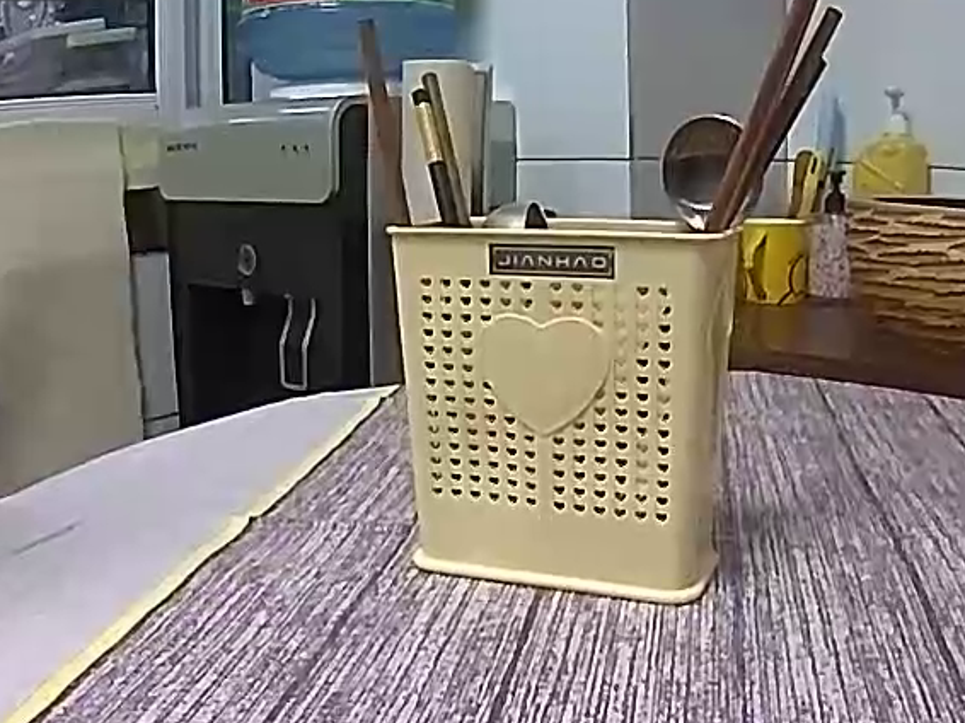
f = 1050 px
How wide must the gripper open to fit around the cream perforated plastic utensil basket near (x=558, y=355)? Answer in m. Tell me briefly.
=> I'd put it at 0.13 metres.
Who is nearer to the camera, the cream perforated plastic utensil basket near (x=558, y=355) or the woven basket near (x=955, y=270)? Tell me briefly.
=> The nearer one is the cream perforated plastic utensil basket.
